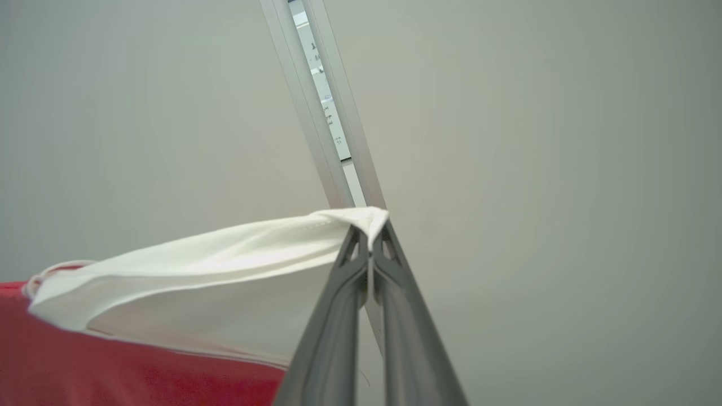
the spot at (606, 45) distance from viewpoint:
0.38m.
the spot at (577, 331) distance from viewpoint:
0.43m.
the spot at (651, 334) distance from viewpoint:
0.42m.
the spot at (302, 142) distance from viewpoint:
0.45m.
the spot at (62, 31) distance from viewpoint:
0.46m.
